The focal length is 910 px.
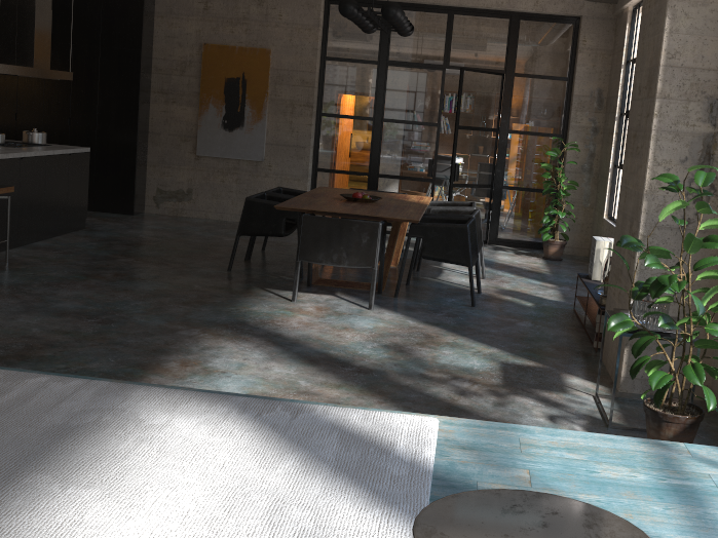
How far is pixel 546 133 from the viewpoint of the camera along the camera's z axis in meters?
12.0

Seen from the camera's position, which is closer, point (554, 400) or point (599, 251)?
point (554, 400)

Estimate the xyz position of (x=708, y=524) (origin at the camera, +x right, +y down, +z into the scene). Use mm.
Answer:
(1118, 817, 2893)

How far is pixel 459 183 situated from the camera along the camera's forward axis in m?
11.9

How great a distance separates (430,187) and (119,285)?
555cm

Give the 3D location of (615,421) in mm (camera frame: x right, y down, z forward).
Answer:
(1499, 890, 5279)

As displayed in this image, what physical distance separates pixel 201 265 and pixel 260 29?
4324 millimetres

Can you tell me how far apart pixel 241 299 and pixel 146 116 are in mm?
5480

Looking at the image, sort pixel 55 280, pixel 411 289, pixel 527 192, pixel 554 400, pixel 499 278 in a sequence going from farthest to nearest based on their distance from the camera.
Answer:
pixel 527 192
pixel 499 278
pixel 411 289
pixel 55 280
pixel 554 400

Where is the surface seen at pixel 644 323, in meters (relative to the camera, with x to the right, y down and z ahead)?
(1.62, 0.31, 5.12)

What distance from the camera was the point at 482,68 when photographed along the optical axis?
39.4 feet

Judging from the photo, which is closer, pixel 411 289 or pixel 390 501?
pixel 390 501

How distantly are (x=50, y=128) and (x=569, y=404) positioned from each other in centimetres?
899

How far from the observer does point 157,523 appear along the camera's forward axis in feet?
8.62

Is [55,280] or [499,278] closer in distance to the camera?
[55,280]

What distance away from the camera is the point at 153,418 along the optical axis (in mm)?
3459

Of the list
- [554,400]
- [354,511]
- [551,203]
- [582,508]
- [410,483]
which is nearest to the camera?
[582,508]

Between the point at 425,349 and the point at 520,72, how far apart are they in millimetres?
6499

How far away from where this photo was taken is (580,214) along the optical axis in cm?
1193

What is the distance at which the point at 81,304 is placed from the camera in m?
7.11

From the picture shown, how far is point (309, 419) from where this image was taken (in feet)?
11.7

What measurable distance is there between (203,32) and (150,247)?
3.73 metres

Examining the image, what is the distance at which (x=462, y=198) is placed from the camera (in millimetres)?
11948
